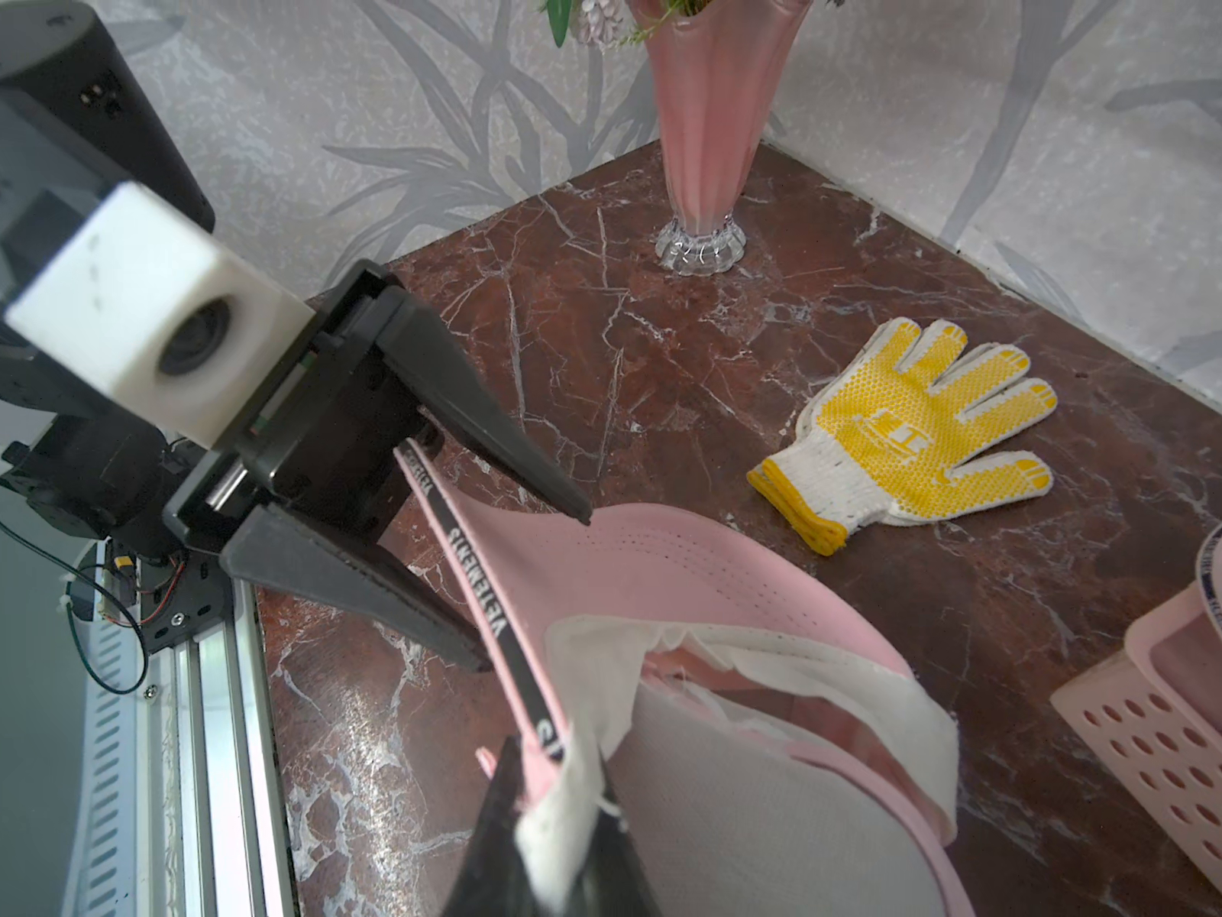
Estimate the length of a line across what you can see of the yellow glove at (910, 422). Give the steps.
Actual size ≈ 23.1 cm
Edges: (758, 465), (1047, 384)
Size in the image = √((1047 − 758)² + (465 − 384)²) = 300 px
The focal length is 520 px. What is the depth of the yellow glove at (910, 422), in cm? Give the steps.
Distance from the camera = focal length × actual size ÷ size in the image = 520 × 23.1 ÷ 300 = 40.0 cm
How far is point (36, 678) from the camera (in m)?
0.418
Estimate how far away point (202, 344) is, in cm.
11.2
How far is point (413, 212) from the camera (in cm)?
69.0
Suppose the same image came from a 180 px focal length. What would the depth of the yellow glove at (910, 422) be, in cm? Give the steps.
Distance from the camera = focal length × actual size ÷ size in the image = 180 × 23.1 ÷ 300 = 13.9 cm
